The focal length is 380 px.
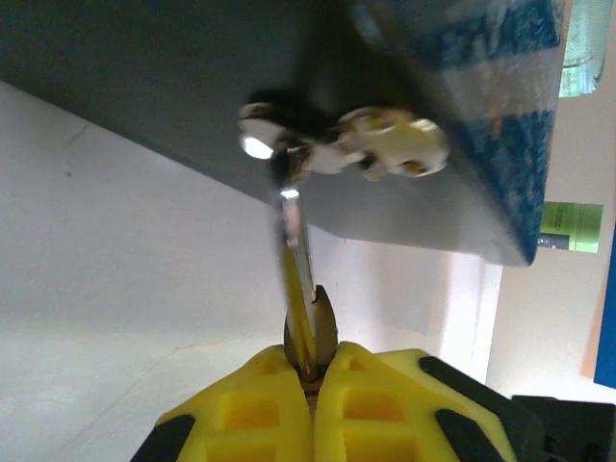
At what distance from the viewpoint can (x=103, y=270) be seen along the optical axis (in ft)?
0.337

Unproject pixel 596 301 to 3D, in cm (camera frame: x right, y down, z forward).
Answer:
(41.5, 10.5, 54.1)

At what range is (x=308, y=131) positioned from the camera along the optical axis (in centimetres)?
7.1

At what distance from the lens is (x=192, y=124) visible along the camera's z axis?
0.087 metres

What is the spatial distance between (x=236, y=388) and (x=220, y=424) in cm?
1.1

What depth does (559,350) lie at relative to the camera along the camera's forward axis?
556 mm

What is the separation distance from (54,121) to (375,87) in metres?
0.079

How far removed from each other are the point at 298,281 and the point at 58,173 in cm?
6.5

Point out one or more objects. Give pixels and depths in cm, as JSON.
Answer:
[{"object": "padlock", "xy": [300, 313], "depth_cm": 8.3}, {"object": "clasp", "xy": [385, 149], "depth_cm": 6.9}, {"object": "shackle", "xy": [294, 226], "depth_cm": 7.7}]

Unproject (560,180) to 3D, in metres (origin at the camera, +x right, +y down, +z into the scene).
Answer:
(0.396, -0.076, 0.590)

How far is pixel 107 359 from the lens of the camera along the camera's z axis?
0.106m

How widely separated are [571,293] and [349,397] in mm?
624

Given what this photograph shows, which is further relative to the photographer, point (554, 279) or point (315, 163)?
point (554, 279)

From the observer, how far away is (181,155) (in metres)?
0.110

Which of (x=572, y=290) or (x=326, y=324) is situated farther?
(x=572, y=290)

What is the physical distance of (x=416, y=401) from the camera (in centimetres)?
6.6

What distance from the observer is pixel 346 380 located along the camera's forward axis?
0.244 feet

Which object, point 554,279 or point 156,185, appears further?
point 554,279
